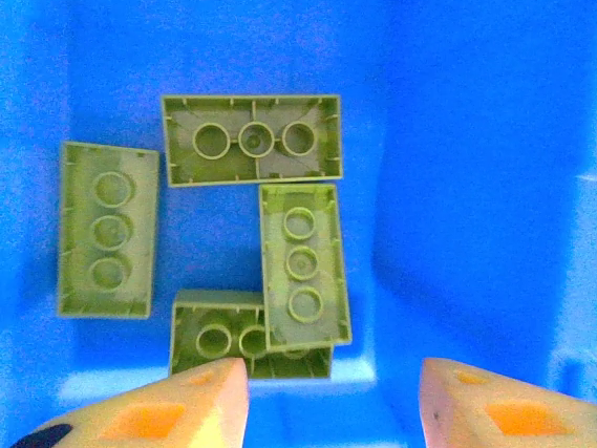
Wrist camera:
object length the lime green lego near (108, 182) (centimetres): 6.4
